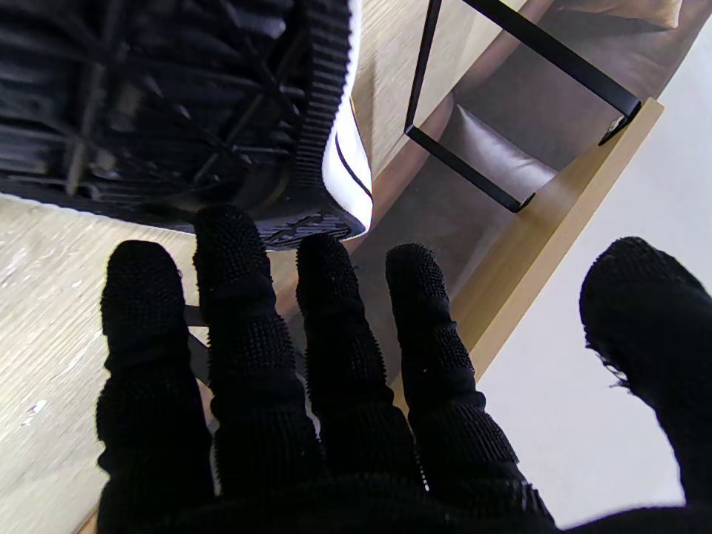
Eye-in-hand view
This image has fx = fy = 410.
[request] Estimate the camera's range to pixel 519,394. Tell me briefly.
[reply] Estimated at 421 millimeters.
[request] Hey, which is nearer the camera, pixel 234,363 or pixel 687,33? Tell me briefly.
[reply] Looks like pixel 234,363.
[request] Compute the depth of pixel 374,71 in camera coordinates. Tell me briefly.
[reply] 263 millimeters or so.
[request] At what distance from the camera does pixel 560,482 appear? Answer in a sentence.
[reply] I'd estimate 397 millimeters.
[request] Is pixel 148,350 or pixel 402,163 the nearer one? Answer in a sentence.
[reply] I'd say pixel 148,350.
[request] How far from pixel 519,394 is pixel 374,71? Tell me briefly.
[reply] 341 millimeters or so.
